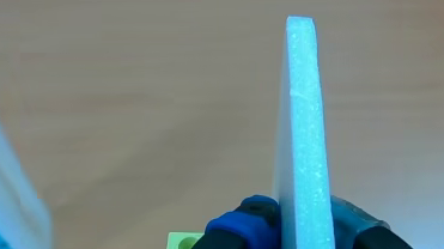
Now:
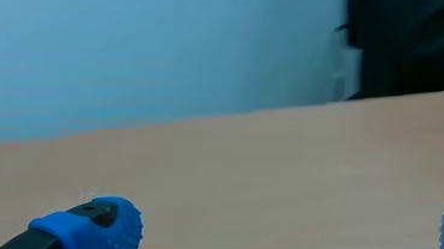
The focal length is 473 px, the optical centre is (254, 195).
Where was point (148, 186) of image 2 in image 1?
[77, 4]
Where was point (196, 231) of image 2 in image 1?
[132, 59]
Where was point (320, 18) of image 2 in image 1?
out of view
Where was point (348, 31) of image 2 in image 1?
out of view
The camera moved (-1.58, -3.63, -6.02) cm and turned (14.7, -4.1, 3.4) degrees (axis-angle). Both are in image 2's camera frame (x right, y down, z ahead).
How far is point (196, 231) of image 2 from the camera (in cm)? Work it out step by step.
Match in image 1: (132, 59)
Lens distortion: small
Corrected for the turn = (132, 59) rotated by (-14.7, 4.1, -3.4) degrees = (168, 191)
Parallax in y = 191 − 231 = -40 px
Pixels from centre = 191 − 195 = -4 px
Depth = (focal length × move down − pixels from centre × move ahead) ÷ parallax = (473 × (-3.63) − (-4) × (-6.02)) ÷ (-40) = (-1716.99 − 24.08) ÷ (-40) = -1741.07 ÷ (-40) = 43.5 cm
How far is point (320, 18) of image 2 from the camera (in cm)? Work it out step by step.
Match in image 1: out of view, so can't triangulate
Estimated depth ≈ 101.7 cm
